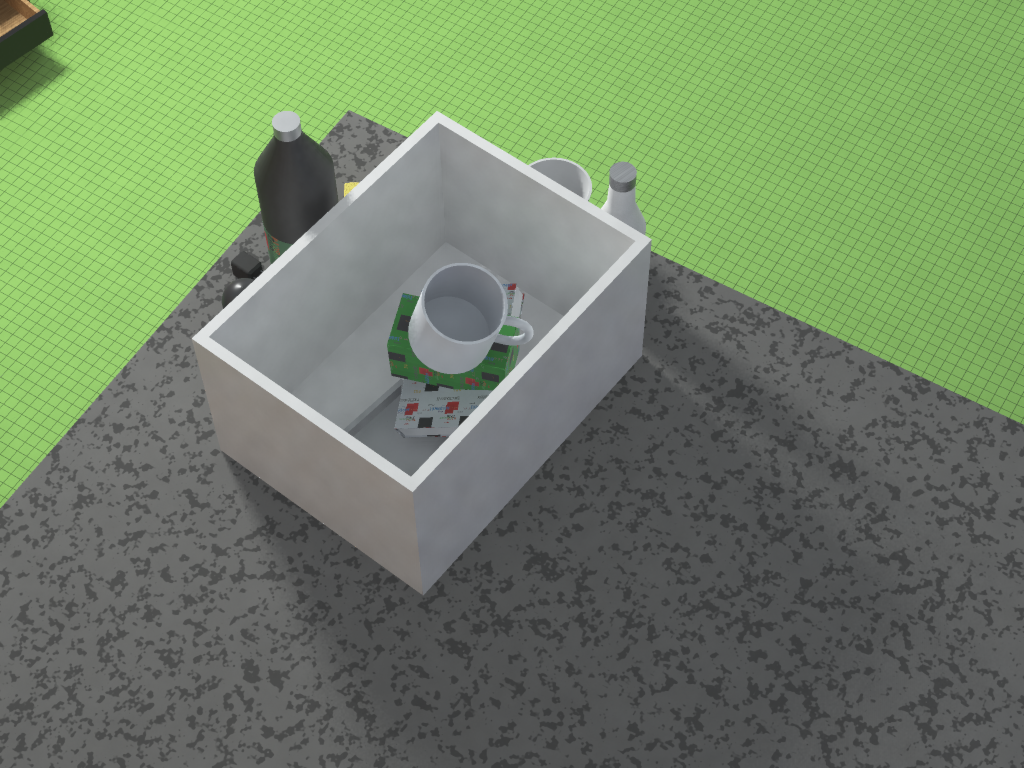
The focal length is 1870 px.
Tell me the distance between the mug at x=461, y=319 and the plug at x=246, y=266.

1.1 ft.

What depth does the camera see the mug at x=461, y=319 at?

6.7 ft.

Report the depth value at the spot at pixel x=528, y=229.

7.0 ft.

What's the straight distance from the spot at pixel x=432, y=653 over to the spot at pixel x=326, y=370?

1.3 ft.

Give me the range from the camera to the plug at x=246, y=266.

7.4 ft.

